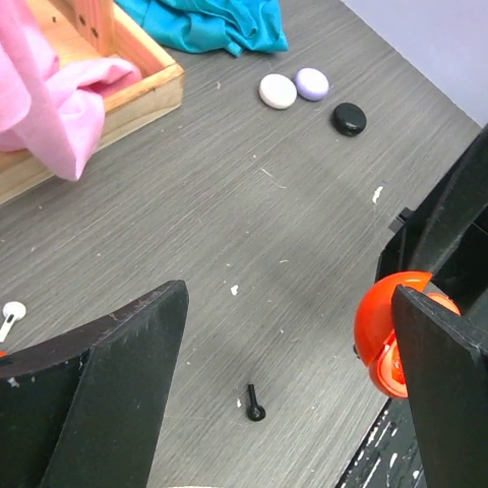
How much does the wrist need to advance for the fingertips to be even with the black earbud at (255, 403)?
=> 3.4 centimetres
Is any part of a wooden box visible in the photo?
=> Yes, part of a wooden box is visible at the upper left.
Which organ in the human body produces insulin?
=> The pancreas produces insulin.
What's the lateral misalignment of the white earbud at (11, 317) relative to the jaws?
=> 22.6 centimetres left
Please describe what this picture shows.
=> A dark gripper holds a shiny orange object above a grey wood-grain surface on which there are small round discs, earbud-like items, pink and teal cloths, and a wooden box.
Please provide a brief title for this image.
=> Gripper Above a Cluttered Grey Tabletop
